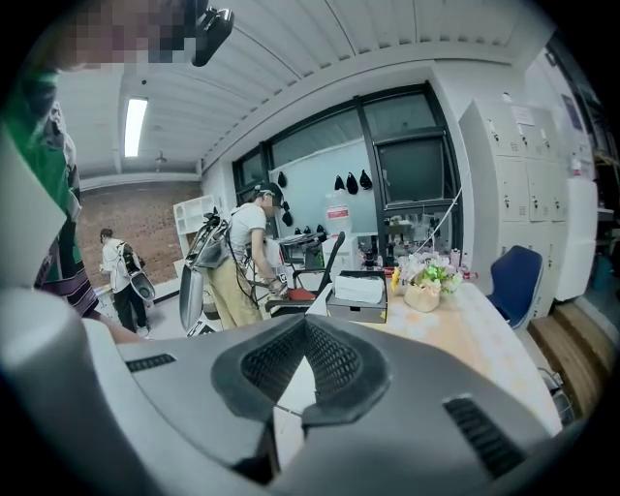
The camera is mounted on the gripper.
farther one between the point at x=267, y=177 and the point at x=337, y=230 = The point at x=267, y=177.
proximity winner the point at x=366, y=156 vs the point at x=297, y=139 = The point at x=366, y=156.
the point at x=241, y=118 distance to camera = 1.84 m.
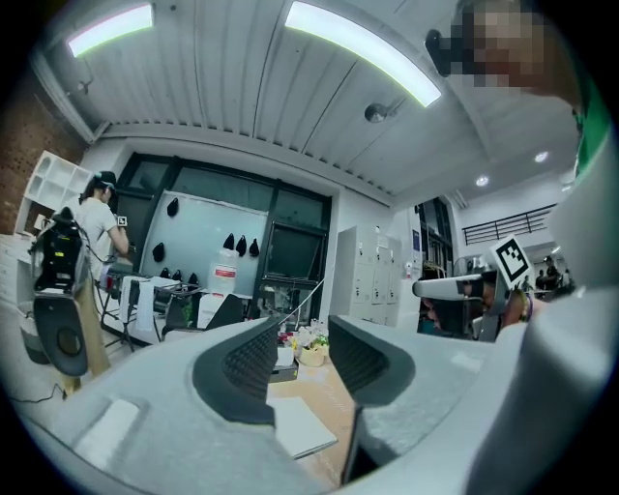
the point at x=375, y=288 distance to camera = 1.65 m.
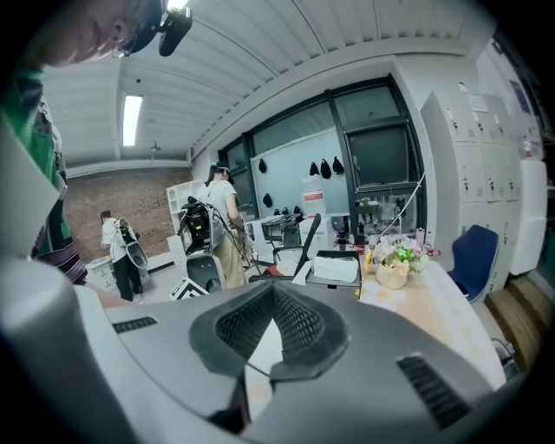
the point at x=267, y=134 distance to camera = 2.23 m.
